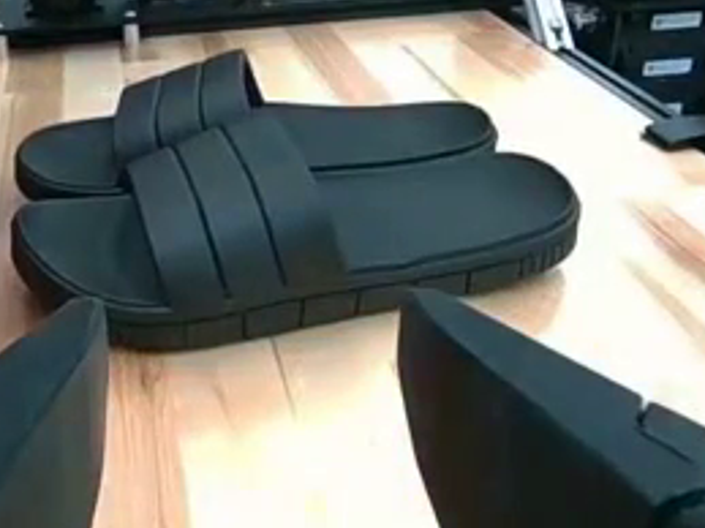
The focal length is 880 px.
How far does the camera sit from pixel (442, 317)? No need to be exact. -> 10 cm
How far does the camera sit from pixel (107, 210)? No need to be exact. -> 40 cm
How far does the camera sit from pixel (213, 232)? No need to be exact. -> 36 cm
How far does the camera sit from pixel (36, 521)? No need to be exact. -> 7 cm
